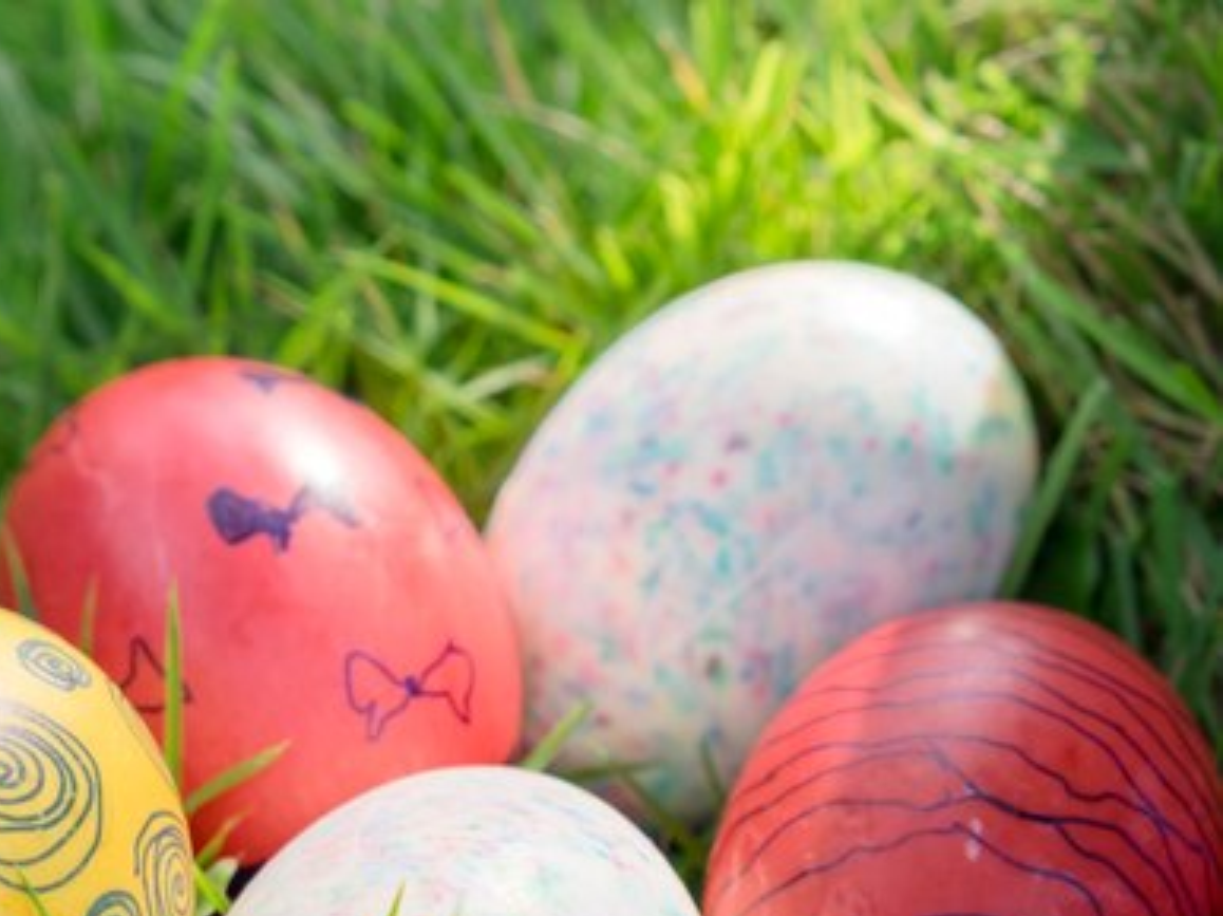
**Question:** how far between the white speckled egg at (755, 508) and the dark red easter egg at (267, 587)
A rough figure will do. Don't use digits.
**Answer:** Forty-four millimetres

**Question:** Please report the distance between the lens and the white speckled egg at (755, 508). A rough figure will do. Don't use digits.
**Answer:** Three hundred seventeen millimetres

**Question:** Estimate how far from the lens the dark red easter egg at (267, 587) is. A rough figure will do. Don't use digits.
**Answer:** Three hundred six millimetres

